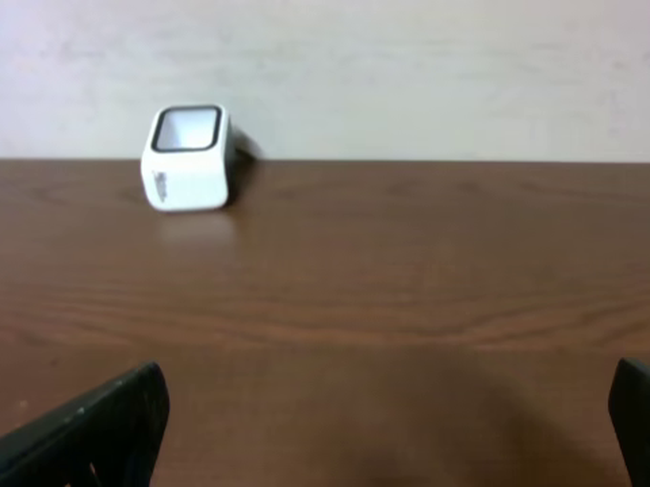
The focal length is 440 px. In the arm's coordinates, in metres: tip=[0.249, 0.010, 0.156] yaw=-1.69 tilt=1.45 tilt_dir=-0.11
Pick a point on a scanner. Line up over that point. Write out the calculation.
Scanner: at (187, 160)
Spot straight below the gripper: below the picture
Offset right in the picture ~ -0.210 m
Offset up in the picture ~ 0.367 m
Picture right, in the arm's axes = (cos(yaw), sin(yaw)) = (cos(-1.69), sin(-1.69)) = (-0.119, -0.993)
Picture up, in the arm's axes = (-sin(yaw), cos(yaw)) = (0.993, -0.119)
Move = offset right * picture right + offset up * picture up = -0.210 * (-0.119, -0.993) + 0.367 * (0.993, -0.119) = (0.389, 0.165) m
New position = tip + move = (0.249, 0.010) + (0.389, 0.165) = (0.638, 0.175) m
Length of the move = sqrt(0.389**2 + 0.165**2) = 0.423 m
Lined up before the move (within 0.02 m)? 0.423 >= 0.02, so no
